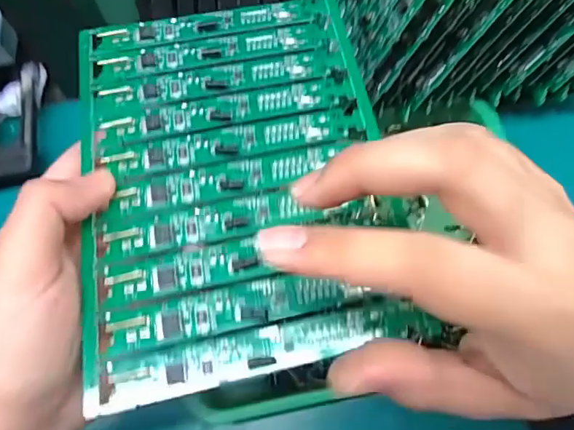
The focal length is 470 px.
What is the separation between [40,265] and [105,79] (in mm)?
90

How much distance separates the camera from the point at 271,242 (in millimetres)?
124

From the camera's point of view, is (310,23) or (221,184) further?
(310,23)

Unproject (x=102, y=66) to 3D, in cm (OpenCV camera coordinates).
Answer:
(-8.2, -6.6, 21.1)

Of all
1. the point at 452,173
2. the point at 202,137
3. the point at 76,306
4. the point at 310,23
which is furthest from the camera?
the point at 310,23

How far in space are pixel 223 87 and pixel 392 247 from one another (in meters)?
0.124

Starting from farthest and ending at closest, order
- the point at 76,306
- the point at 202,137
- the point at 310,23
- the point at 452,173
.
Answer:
the point at 310,23 > the point at 202,137 > the point at 76,306 > the point at 452,173

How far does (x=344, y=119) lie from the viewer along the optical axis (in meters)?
0.195

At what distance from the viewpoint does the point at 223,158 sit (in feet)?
0.626

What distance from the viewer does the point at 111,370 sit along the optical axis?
0.533ft

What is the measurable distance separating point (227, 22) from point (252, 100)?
0.046m

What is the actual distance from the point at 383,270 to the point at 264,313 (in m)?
0.066

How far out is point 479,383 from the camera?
13.1cm

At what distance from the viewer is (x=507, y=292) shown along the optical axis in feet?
0.361

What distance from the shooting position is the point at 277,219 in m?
0.180

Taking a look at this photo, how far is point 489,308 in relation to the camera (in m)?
0.109

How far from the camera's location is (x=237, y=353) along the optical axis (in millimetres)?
163

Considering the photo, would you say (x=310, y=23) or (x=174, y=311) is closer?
(x=174, y=311)

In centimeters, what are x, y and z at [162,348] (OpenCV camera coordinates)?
(-4.2, 4.5, 16.4)

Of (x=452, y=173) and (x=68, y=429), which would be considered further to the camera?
(x=68, y=429)

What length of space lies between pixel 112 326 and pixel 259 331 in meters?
0.051

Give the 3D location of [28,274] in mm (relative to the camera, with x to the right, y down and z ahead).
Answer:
(-82, 19, 157)

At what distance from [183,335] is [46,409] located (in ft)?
0.162
